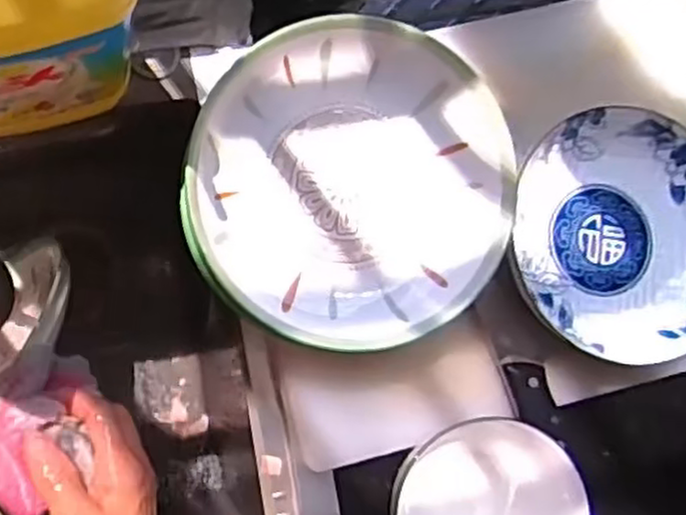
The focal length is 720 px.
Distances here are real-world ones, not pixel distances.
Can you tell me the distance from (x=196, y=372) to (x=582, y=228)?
36.7 centimetres

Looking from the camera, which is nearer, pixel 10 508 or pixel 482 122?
pixel 10 508

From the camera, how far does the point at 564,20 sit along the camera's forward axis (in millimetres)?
619

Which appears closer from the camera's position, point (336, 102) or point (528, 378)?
point (336, 102)

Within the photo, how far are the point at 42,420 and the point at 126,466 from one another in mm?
58

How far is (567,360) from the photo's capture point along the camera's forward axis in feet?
1.884

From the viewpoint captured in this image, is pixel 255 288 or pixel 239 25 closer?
pixel 255 288

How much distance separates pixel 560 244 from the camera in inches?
23.18

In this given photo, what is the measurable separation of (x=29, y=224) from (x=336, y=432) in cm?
34.8

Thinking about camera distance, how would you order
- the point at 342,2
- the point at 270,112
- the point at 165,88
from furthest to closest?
the point at 342,2 → the point at 165,88 → the point at 270,112

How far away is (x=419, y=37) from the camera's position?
0.492 m

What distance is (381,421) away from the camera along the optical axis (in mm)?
550

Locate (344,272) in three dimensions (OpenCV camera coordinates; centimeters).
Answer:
(-0.3, 1.0, 49.0)

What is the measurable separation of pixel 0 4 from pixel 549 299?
1.419ft

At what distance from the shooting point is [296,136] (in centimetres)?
48.4

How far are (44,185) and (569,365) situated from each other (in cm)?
46.2

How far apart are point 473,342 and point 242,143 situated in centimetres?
22.6

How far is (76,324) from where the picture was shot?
2.263 ft

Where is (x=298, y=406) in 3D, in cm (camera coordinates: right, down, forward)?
(-3.6, 11.0, 54.2)

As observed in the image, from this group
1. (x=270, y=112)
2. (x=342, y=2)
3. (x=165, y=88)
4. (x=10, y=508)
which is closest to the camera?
(x=10, y=508)

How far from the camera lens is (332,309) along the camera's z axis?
47.7 centimetres

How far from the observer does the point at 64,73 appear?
38.2cm

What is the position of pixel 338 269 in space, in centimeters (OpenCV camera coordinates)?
(-0.7, 0.8, 49.0)
